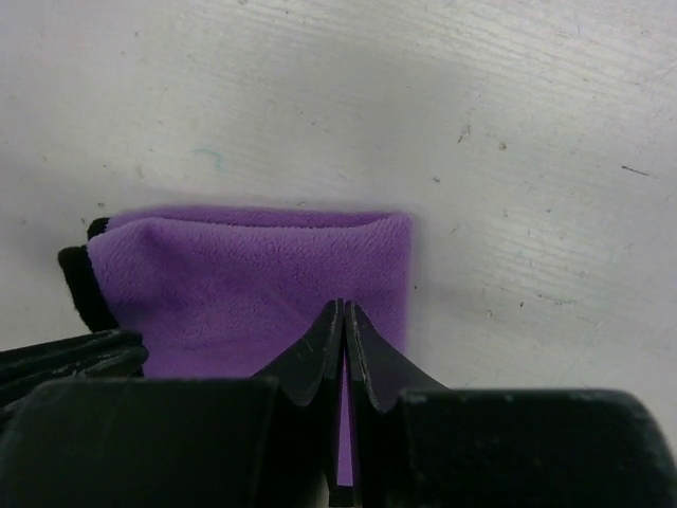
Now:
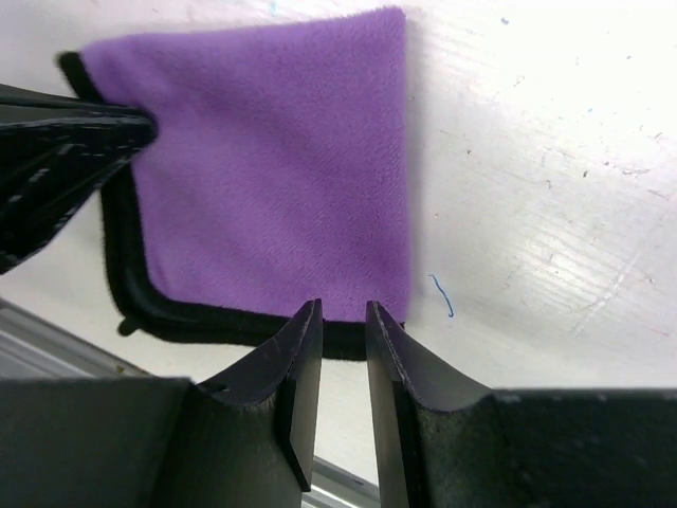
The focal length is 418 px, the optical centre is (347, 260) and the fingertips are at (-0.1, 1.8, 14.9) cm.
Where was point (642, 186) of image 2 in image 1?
[573, 314]
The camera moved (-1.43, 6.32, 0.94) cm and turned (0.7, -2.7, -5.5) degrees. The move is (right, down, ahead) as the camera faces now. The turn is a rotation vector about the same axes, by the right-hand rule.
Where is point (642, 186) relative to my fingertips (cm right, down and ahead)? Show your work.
In image 1: (573, 314)
Lens distortion: small
Corrected for the turn = (573, 314) rotated by (-0.7, 2.7, 5.5) degrees = (593, 344)
Shift in y = 344 - 186 = 158 px
Pixels from centre = 344 - 260 = 84 px
Depth = (focal length · move down - pixels from centre · move ahead) / shift = (418 · 6.32 - 84 · 0.94) / 158 = (2641.76 - 78.96) / 158 = 2562.8 / 158 = 16.2 cm
Right of the camera ≈ 11.6 cm
Down from the camera ≈ -2.9 cm
Offset = (right, down, depth) - fingertips = (11.6, -2.9, 16.2) - (-0.1, 1.8, 14.9) = (11.7, -4.7, 1.3) cm
Between the fingers? no
